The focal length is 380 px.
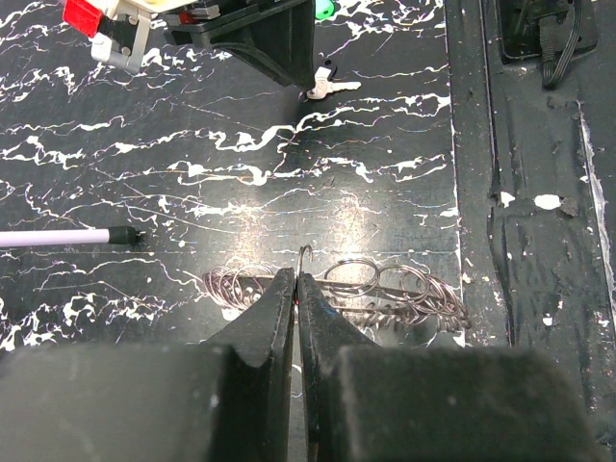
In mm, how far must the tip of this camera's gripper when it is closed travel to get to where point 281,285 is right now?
25

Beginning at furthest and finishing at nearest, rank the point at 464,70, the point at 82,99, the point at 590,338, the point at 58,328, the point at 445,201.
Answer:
the point at 82,99 → the point at 58,328 → the point at 464,70 → the point at 445,201 → the point at 590,338

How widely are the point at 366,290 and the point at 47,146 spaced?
1.476ft

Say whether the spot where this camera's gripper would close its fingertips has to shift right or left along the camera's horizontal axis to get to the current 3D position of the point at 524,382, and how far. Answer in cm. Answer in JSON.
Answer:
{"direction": "right", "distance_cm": 2.1}

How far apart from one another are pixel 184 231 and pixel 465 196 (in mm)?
265

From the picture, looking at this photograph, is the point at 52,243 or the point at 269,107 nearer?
the point at 52,243

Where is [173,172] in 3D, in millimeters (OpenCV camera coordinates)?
(-137, -66, 406)

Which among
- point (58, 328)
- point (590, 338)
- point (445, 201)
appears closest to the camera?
point (590, 338)

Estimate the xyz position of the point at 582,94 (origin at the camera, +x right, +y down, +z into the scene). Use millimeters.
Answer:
(228, -113, 301)

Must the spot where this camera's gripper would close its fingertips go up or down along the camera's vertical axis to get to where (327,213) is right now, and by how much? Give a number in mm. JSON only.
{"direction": "up", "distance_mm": 37}

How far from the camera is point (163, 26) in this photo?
0.480 metres

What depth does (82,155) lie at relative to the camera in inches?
18.06

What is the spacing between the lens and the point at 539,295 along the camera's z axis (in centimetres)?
27.4

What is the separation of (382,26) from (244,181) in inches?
8.27

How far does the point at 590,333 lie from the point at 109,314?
1.357ft

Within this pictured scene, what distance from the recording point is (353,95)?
366 millimetres

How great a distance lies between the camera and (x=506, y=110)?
320mm

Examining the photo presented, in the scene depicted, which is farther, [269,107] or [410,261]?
[269,107]

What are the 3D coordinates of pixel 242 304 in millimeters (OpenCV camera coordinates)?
(-53, 63, 339)

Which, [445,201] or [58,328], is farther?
[58,328]

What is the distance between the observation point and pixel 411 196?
32.0cm

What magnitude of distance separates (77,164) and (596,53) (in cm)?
54.2

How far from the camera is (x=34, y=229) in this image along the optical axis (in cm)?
44.8

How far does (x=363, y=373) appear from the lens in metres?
0.042

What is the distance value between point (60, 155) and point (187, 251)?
9.66 inches

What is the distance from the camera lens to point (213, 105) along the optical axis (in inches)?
16.42

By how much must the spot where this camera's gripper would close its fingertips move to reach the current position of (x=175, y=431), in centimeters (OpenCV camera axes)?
(-0.9, -0.1, -11.6)
